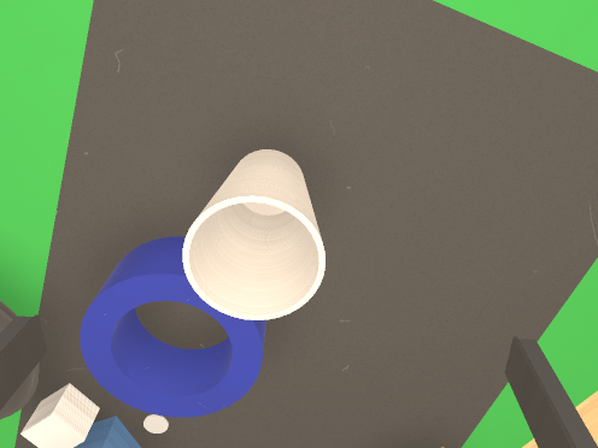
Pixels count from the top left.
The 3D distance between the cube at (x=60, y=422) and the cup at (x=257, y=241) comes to 21.0 centimetres.
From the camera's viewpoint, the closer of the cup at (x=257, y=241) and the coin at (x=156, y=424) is the cup.
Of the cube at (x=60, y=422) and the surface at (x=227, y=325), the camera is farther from the cube at (x=60, y=422).
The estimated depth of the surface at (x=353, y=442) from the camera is 42.0 centimetres.
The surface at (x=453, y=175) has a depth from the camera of 31.8 centimetres.
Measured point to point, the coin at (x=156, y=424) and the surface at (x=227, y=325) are 15.7 centimetres apart.
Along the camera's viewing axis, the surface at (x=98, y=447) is 38.2 centimetres out.
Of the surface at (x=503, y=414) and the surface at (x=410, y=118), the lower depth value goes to the surface at (x=410, y=118).
